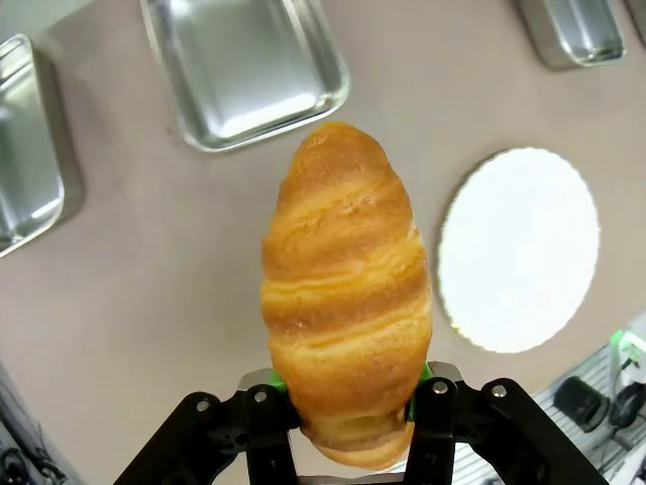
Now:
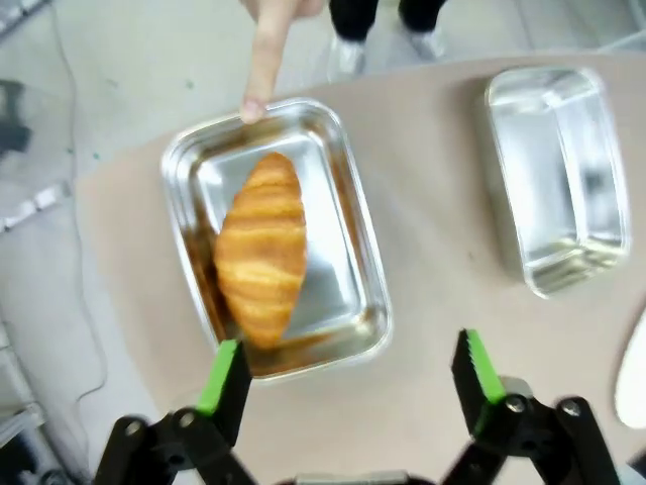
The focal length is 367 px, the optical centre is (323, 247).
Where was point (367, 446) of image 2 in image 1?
[119, 340]
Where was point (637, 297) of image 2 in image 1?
[446, 171]
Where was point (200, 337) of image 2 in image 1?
out of view
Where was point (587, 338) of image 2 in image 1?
hidden
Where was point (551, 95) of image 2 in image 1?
out of view
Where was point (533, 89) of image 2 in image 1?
out of view
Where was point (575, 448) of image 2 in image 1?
on the gripper
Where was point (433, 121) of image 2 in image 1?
[133, 21]
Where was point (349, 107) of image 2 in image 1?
[69, 31]
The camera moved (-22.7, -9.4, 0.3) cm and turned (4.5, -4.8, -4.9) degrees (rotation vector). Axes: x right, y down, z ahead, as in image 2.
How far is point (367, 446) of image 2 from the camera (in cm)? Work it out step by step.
In image 1: (119, 340)
Lens distortion: too large to triangulate
Depth by eye ≈ 32.3 cm
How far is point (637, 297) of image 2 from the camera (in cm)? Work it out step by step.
In image 1: (446, 171)
Lens distortion: too large to triangulate
Depth by eye ≈ 32.0 cm
